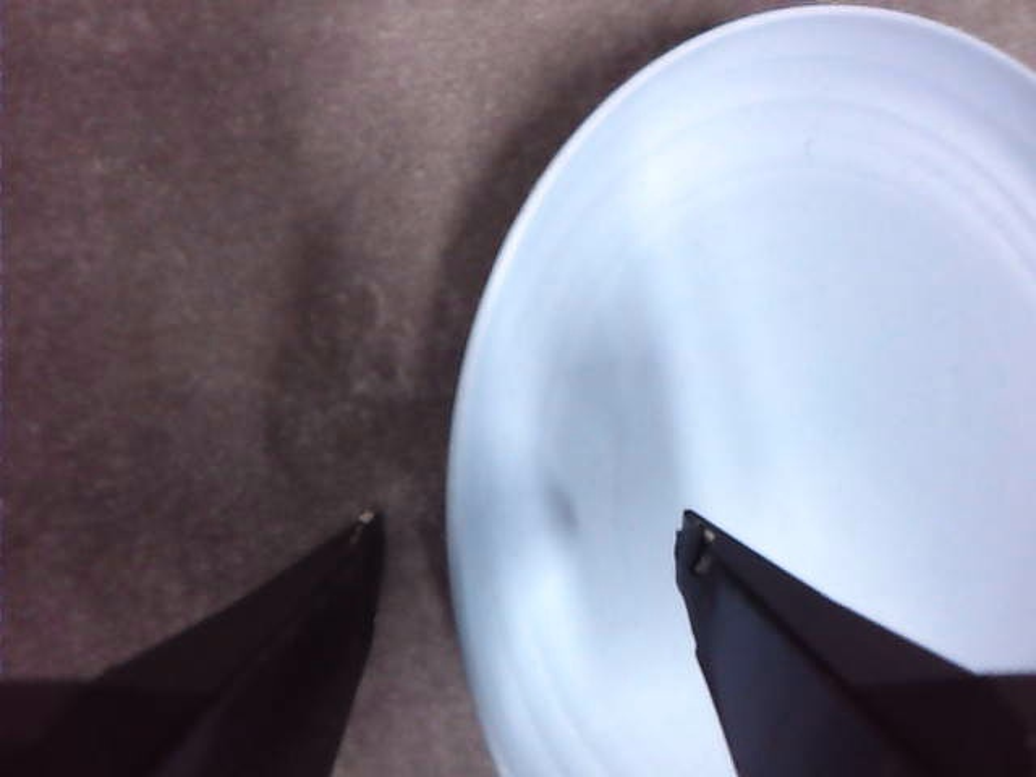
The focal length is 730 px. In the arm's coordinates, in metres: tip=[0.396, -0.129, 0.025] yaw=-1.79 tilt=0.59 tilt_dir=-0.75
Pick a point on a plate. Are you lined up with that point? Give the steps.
Plate: pixel (779, 322)
Where the gripper would land: (515, 536)
Gap right in the picture ≈ 0.063 m
Gap up in the picture ≈ 0.047 m
Picture right, in the arm's axes = (cos(yaw), sin(yaw)) = (cos(-1.79), sin(-1.79)) = (-0.217, -0.976)
Picture up, in the arm's axes = (-sin(yaw), cos(yaw)) = (0.976, -0.217)
Move = gap right × picture right + gap up × picture up = 0.063 × (-0.217, -0.976) + 0.047 × (0.976, -0.217) = (0.032, -0.072) m
Goal = tip + move = (0.396, -0.129) + (0.032, -0.072) = (0.428, -0.201) m
Distance to move = √(0.032² + (-0.072)²) = 0.079 m
Lined up (within 0.02 m)? 0.079 ≥ 0.02, so no
